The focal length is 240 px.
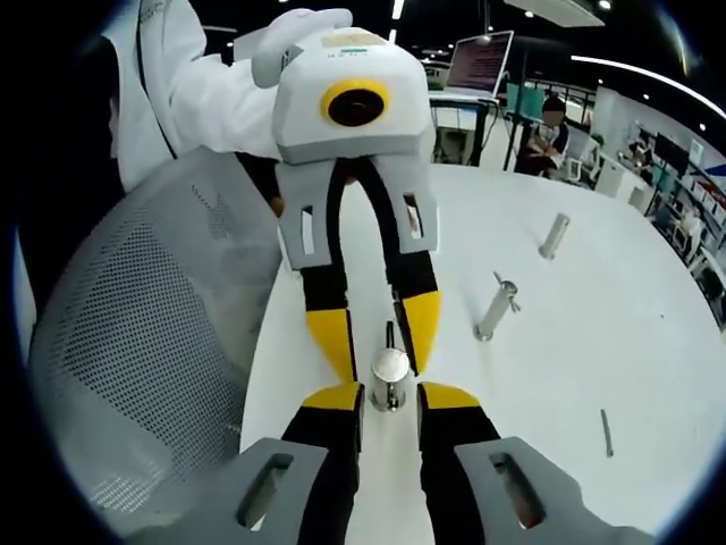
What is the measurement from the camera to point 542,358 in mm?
174

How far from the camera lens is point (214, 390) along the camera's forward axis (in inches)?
6.51

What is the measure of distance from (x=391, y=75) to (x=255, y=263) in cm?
24.2

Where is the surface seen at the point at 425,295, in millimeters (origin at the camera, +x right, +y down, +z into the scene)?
(24, 9, 120)

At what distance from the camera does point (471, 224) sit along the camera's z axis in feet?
1.058

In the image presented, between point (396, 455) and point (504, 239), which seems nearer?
point (396, 455)

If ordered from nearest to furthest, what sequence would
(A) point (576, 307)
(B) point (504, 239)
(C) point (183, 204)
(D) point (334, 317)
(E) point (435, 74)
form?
(D) point (334, 317) → (C) point (183, 204) → (A) point (576, 307) → (B) point (504, 239) → (E) point (435, 74)

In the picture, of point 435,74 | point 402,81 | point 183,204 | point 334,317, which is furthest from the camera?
point 435,74

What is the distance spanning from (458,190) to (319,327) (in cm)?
38.9

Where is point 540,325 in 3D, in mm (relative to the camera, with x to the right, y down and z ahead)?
(164, 48, 199)

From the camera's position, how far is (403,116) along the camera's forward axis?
0.088m

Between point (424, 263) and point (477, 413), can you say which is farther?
point (424, 263)

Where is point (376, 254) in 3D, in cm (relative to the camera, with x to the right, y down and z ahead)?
(-0.2, -2.6, 27.5)

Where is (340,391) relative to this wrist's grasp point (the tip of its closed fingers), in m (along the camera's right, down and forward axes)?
(-0.021, -0.010, -0.025)

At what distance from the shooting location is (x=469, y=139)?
2.050 metres

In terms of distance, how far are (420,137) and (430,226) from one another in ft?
0.158

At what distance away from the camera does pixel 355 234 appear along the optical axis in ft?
0.997

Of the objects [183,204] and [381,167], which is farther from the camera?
[183,204]

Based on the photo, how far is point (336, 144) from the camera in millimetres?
103

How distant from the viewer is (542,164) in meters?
1.668

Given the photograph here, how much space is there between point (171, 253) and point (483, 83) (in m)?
0.776

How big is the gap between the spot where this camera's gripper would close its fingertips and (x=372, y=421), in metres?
0.047

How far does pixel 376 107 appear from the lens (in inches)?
3.11

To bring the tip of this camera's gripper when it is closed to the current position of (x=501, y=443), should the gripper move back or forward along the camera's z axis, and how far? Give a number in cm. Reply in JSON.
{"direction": "back", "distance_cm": 7.5}

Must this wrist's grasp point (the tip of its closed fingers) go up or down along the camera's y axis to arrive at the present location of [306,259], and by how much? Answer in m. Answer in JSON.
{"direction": "up", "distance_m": 0.071}

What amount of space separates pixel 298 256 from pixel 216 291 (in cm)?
14.8

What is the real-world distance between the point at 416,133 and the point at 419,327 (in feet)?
0.321
